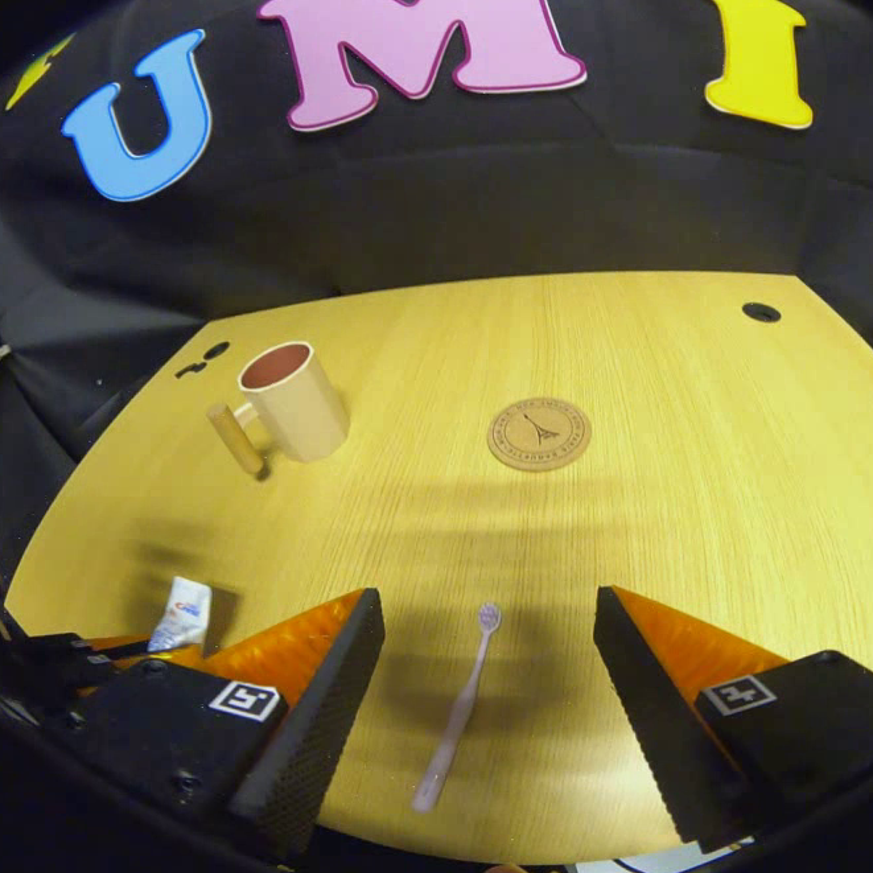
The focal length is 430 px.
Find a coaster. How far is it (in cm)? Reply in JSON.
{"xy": [540, 429], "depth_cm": 37.3}
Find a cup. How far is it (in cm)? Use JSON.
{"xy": [293, 403], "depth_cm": 35.2}
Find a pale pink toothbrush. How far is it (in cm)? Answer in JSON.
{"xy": [464, 709], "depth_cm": 19.7}
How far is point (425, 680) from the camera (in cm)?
21.8
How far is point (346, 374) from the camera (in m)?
0.51
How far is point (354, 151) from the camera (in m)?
0.44
